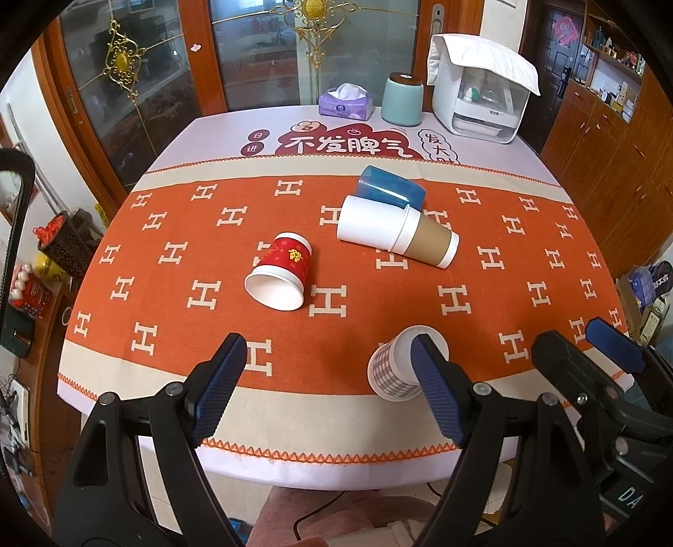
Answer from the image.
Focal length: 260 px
Does nudging the red cup @ column 274, row 283 on its right side, as the camera sees it, move it closer or farther, relative to the blue cup @ column 377, row 185?
Answer: farther
If the aim is to nudge the red cup @ column 274, row 283 so it ends up further from the blue cup @ column 377, row 185, should the gripper contact the red cup @ column 274, row 283 on its right or left side from the camera's perspective?
Answer: right
